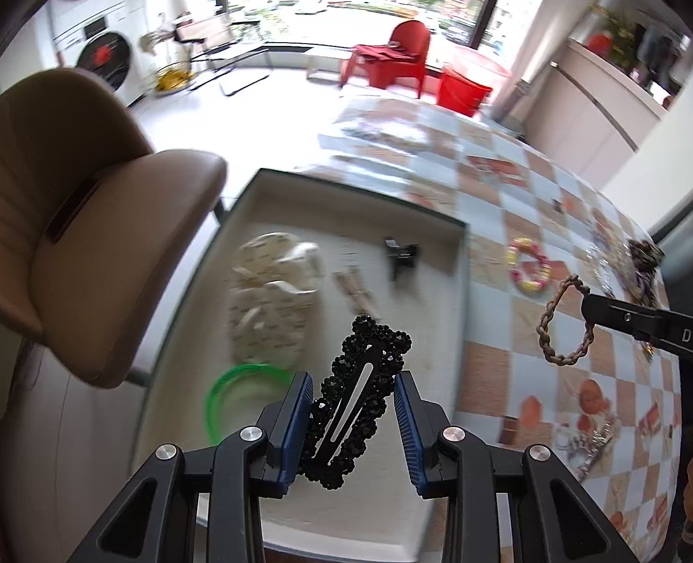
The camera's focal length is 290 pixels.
Distance of the surface at (388, 249) from the lens? No need to be exact.
Answer:
Approximately 26 cm
Distance of the surface at (417, 439) from the lens? No need to be exact.
Answer:
Approximately 7 cm
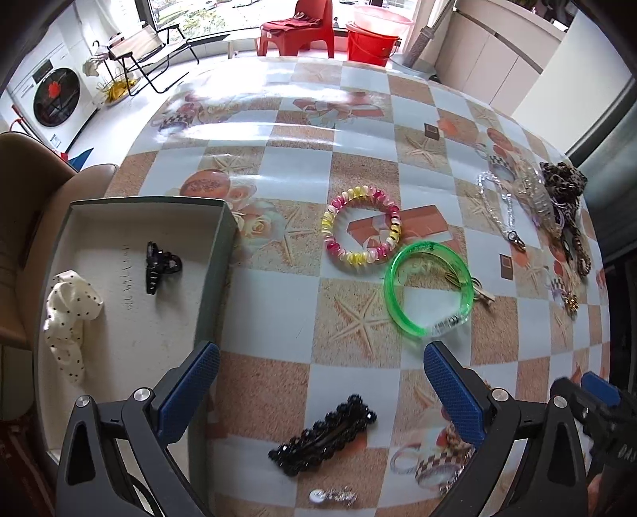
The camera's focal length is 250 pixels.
Distance of the surface at (179, 202) from the lens? No need to be exact.
Answer:
Approximately 16 cm
Distance of the surface at (392, 391) from the lens? No need to be exact.
Answer:
Approximately 16 cm
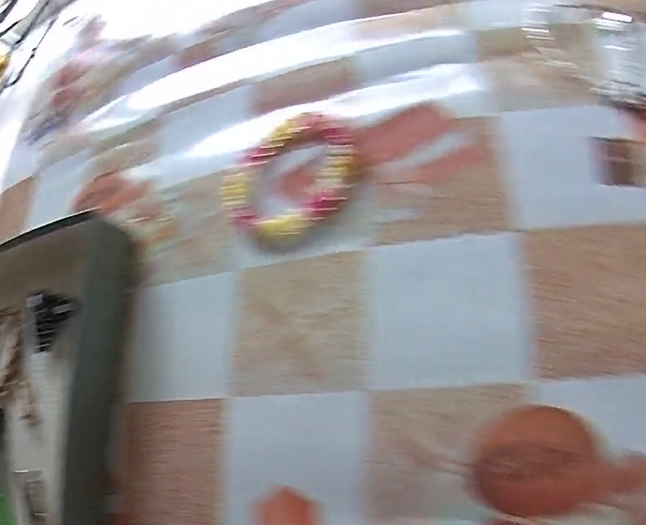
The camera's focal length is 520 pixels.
Distance of the surface at (226, 236) from the lens? No need to be exact.
Answer:
Approximately 27 cm
Distance of the surface at (26, 422) from the lens? No need to be exact.
Answer:
Approximately 27 cm
